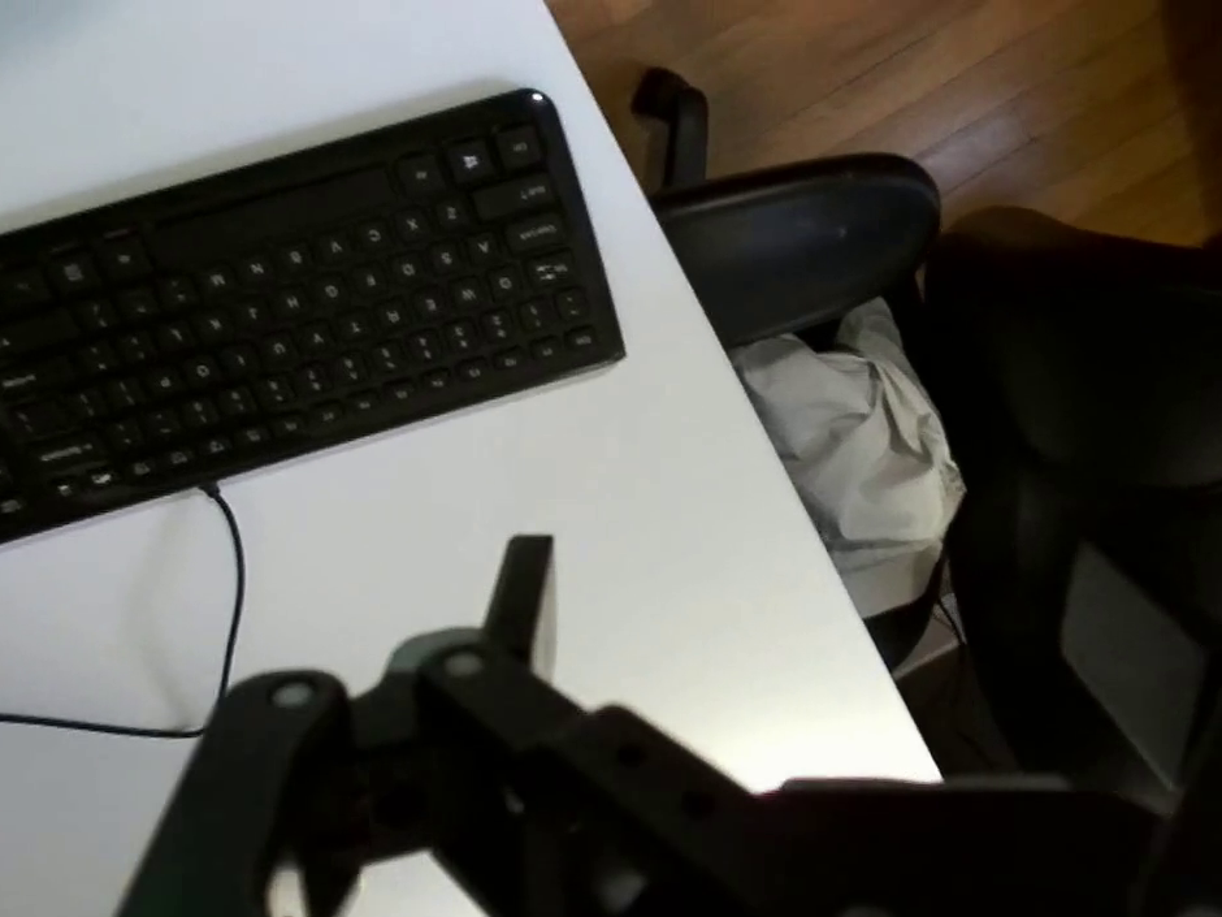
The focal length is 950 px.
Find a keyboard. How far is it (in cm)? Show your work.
Pixel: (147, 346)
Edges: (128, 201), (207, 480)
Apparent size = sqrt((207 - 128)**2 + (480 - 201)**2) = 290 px
Actual size ~ 13.6 cm
Depth = focal length * actual size / apparent size = 950 * 13.6 / 290 = 44.6 cm
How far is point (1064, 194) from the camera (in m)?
1.26
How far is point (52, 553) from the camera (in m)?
0.50
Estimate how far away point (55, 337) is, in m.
0.45
